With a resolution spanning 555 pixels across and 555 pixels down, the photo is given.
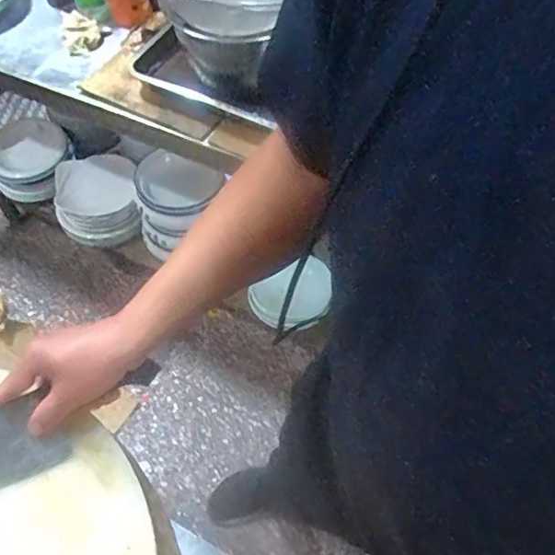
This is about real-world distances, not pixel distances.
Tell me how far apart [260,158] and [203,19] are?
1.358 ft

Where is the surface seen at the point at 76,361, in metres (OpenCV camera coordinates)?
(-0.187, 0.078, 0.503)

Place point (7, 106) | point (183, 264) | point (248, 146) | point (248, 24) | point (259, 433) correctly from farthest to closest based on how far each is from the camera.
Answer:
1. point (7, 106)
2. point (259, 433)
3. point (248, 146)
4. point (248, 24)
5. point (183, 264)

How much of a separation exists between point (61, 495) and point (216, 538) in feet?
2.819

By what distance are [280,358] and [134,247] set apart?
0.505 meters

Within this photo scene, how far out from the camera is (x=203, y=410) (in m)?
1.464

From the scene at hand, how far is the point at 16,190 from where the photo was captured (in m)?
1.483

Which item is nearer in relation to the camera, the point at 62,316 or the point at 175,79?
the point at 175,79

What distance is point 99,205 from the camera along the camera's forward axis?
1.412 meters

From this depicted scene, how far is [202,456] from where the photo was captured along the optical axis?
140.2 cm

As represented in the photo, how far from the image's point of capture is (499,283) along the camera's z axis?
488 millimetres

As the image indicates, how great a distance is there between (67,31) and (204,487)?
1054 mm

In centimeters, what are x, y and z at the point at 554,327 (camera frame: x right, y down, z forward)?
(22.3, 4.1, 47.7)

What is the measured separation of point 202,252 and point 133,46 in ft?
2.330

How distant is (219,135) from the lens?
3.064 feet

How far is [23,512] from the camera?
0.522 m

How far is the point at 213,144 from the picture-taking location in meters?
0.943

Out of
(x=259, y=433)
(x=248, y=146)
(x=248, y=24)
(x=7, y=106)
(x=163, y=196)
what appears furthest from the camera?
(x=7, y=106)

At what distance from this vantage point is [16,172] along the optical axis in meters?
1.475

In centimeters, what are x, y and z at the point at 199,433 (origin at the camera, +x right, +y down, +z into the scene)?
(-20.7, 40.9, 143.8)

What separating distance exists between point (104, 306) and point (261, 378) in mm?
481

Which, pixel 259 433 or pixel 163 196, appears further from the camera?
pixel 259 433
